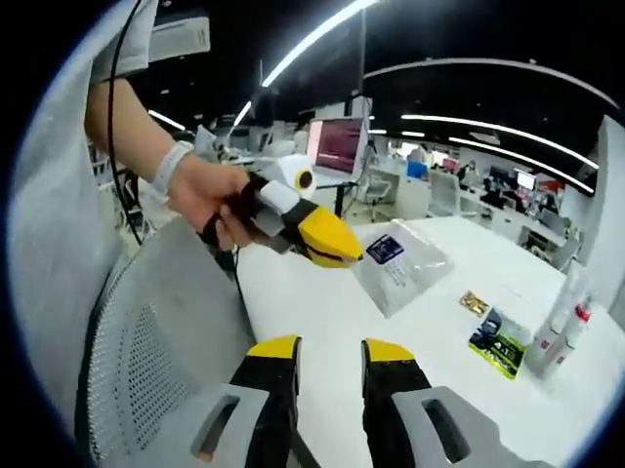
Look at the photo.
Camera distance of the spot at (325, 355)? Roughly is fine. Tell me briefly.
That's 24 cm.

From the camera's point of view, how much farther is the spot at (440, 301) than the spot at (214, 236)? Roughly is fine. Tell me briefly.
Approximately 14 cm.

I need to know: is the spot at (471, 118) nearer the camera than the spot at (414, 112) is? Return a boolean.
True

